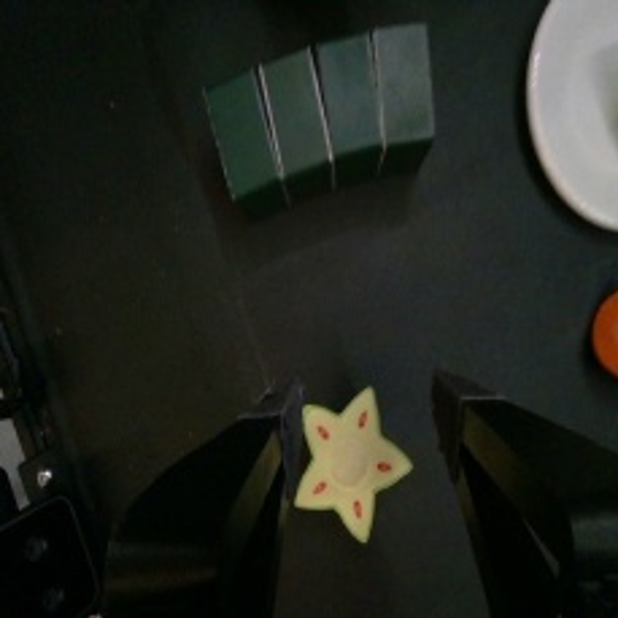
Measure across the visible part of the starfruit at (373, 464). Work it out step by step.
Real size ~ 4.2 cm
Opposite edges: (312, 459), (412, 468)
Apparent size = sqrt((412 - 312)**2 + (468 - 459)**2) = 100 px
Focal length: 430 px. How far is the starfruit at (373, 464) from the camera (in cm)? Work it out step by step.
Distance = focal length * real size / apparent size = 430 * 4.2 / 100 = 18.1 cm
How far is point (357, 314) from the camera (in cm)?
21.5
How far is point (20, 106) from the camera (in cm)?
21.5
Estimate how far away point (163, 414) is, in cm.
21.5
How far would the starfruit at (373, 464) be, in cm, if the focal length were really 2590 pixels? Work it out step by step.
Distance = focal length * real size / apparent size = 2590 * 4.2 / 100 = 108.8 cm
